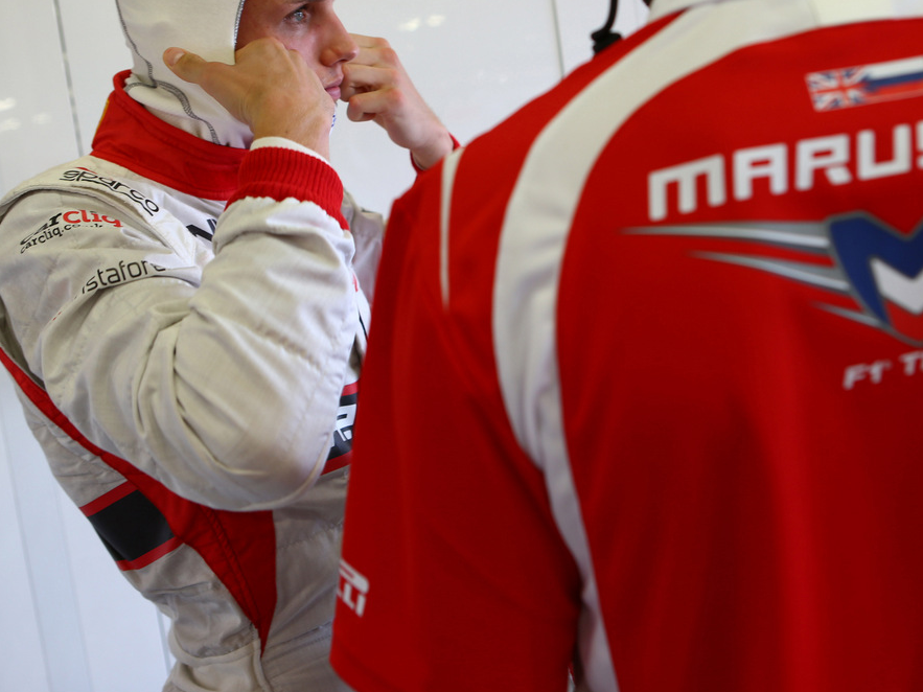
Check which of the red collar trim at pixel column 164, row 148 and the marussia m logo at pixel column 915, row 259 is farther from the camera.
The red collar trim.
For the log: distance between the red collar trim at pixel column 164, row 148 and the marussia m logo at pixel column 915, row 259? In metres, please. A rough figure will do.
Approx. 0.78 metres.
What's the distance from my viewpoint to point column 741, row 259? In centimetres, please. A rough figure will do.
Approx. 65 centimetres.
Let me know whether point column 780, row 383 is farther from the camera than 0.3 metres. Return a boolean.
True
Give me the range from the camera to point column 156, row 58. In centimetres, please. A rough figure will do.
Approx. 120 centimetres.
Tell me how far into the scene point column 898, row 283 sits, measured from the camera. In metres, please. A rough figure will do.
Approx. 0.65 metres.
